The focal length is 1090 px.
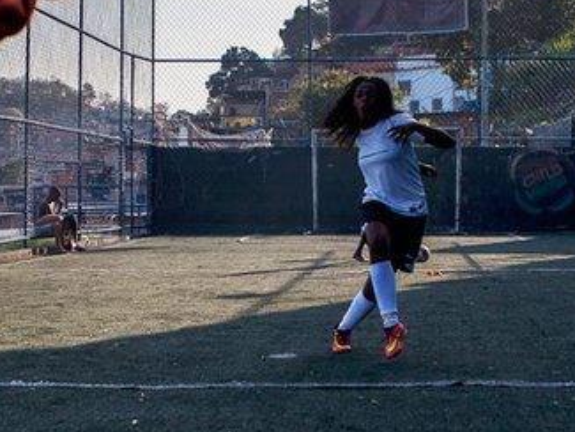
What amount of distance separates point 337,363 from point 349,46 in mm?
17926

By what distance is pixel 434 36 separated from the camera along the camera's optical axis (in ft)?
75.6

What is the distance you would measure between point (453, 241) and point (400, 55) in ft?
18.9

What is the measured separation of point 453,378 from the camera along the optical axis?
5.41 metres

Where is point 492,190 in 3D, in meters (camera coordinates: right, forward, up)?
(4.16, 22.38, 0.53)

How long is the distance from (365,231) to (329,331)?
88 cm

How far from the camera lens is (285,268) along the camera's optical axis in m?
12.6

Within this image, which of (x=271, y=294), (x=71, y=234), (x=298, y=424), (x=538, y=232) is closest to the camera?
(x=298, y=424)

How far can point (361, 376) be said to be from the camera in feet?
18.2

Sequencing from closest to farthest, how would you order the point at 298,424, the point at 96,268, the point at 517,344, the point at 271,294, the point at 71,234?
the point at 298,424, the point at 517,344, the point at 271,294, the point at 96,268, the point at 71,234

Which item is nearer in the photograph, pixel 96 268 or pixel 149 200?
pixel 96 268

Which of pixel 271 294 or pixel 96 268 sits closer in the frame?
pixel 271 294

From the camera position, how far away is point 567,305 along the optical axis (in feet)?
28.4

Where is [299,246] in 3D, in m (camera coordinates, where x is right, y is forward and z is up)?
(0.18, 17.12, -0.48)

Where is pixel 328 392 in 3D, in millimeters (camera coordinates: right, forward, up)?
(186, 5104, -816)

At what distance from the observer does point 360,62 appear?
2254cm

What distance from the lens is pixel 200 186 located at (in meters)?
22.3

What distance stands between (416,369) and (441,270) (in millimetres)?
6683

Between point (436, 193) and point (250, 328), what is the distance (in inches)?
599

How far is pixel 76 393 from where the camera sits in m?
5.04

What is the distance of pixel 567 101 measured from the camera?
22.3m

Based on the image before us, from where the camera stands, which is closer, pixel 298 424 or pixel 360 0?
pixel 298 424

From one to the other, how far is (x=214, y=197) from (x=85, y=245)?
16.7ft
